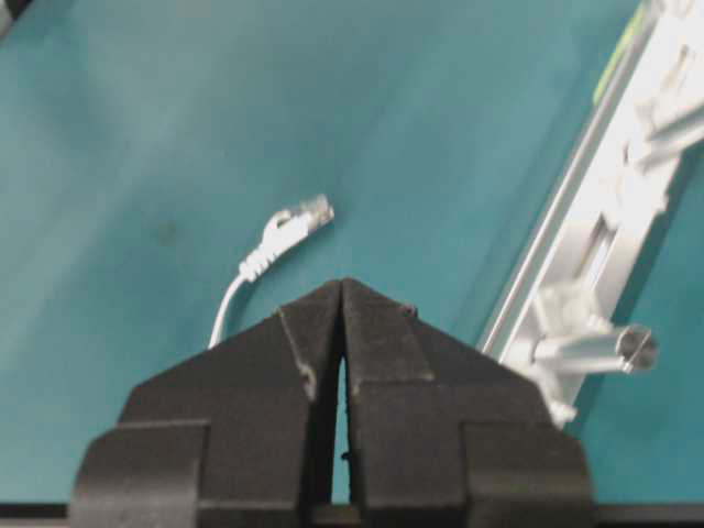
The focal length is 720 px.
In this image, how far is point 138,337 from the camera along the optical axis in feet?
0.814

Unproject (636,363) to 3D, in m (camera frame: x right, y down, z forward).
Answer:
(0.080, 0.025, 0.198)

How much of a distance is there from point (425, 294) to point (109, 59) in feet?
0.482

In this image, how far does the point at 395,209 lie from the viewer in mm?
275

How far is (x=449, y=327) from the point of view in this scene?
0.268 meters

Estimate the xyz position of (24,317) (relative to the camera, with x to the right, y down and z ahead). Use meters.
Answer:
(-0.110, 0.015, 0.243)

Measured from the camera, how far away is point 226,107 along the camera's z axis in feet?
0.892

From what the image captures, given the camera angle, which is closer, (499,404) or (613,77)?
(499,404)

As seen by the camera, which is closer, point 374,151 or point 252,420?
point 252,420

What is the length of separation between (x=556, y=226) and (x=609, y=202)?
0.81 inches

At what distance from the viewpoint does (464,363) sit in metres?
0.095

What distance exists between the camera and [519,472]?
0.072m

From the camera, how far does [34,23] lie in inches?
10.35

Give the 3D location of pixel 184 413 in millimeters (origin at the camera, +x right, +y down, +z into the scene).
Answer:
(-18, 15, 79)

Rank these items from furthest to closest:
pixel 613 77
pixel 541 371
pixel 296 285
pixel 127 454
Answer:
pixel 613 77, pixel 296 285, pixel 541 371, pixel 127 454

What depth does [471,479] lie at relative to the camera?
0.071 m

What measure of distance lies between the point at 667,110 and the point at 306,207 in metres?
0.140

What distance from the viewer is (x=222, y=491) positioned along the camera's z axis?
69mm

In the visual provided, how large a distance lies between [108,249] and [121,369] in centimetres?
4.3

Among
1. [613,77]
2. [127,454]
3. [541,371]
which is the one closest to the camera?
[127,454]

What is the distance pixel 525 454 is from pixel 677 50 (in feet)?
0.817

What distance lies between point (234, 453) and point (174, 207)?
0.649 feet

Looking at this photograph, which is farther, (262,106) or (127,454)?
(262,106)
